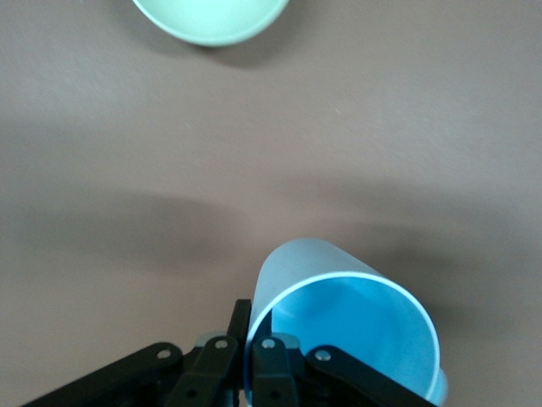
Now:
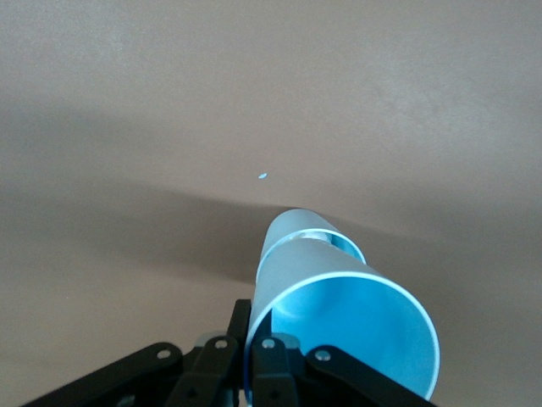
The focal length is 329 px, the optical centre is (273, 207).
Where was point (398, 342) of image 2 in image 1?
moved
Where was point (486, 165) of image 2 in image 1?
[511, 272]
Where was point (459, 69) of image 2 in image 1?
[486, 209]
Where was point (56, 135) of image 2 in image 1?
[190, 285]
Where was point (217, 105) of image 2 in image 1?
hidden
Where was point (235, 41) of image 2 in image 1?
[324, 207]
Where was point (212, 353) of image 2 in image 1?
on the gripper
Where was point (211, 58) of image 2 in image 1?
[307, 221]
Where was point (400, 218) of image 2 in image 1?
[449, 316]
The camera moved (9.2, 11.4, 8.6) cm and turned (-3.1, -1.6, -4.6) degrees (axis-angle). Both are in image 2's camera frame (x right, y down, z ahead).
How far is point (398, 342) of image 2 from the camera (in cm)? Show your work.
In image 1: it moved, so can't triangulate
Depth by eye ≈ 14.6 cm
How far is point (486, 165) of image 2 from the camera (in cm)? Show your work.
In image 1: (511, 272)
Lens distortion: small
With the camera's turn undone = (511, 272) rotated by (3.1, 1.6, 4.6) degrees = (517, 274)
Shift in y = 274 - 165 = 109 px
Pixels from centre = 274 - 207 = 67 px
Depth = (focal length * move down - pixels from centre * move ahead) / shift = (329 * 11.4 - 67 * 8.6) / 109 = (3750.6 - 576.2) / 109 = 3174.4 / 109 = 29.1 cm
